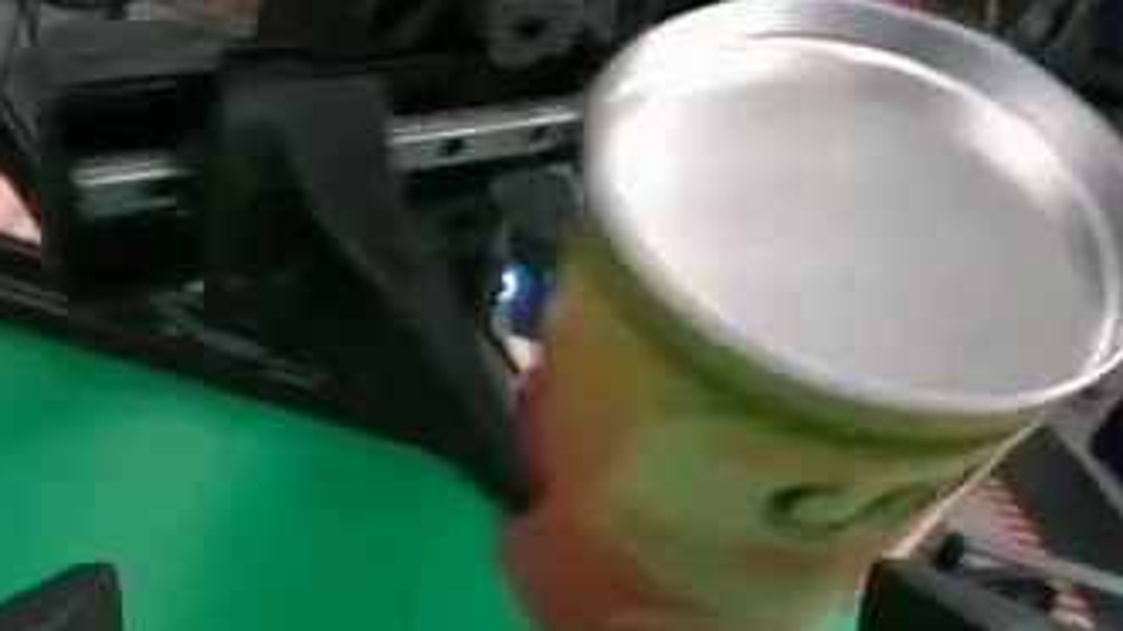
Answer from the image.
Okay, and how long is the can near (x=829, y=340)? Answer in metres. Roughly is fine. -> Around 0.10 metres long.
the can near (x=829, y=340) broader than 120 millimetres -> nope
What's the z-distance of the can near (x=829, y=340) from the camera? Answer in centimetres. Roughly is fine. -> It's about 12 centimetres away.
